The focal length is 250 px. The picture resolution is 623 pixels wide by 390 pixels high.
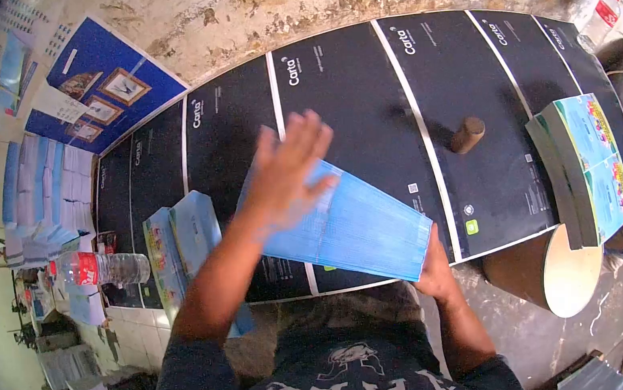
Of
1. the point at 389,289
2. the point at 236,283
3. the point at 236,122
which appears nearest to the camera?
the point at 236,283

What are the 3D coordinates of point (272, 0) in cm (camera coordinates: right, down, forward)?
(-9.3, -44.6, 43.2)

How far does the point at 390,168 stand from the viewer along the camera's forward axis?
0.456m

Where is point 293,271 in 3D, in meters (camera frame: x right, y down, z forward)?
(-0.036, 0.152, 0.475)

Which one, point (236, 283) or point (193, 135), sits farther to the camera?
point (193, 135)

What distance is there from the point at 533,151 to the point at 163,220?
33.54 inches

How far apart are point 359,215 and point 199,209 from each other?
1.066 ft

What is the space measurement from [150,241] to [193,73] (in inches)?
18.61

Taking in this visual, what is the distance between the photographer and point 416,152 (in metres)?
0.445

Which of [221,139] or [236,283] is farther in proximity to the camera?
[221,139]

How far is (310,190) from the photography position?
0.327 meters

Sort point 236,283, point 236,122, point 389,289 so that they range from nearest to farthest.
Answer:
point 236,283 → point 389,289 → point 236,122

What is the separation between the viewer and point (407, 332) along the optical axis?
40.5 cm

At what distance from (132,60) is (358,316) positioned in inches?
32.36

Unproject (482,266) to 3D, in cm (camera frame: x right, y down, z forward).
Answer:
(85.9, 34.9, 99.3)

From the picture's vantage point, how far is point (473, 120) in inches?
12.64

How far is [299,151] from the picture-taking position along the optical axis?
32.1cm

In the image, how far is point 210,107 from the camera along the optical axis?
59.8 cm

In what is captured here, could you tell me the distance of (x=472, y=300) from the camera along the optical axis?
99.2cm

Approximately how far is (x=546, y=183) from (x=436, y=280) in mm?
346

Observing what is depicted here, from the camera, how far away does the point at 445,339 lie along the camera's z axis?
0.324 m

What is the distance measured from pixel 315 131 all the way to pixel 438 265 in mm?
268
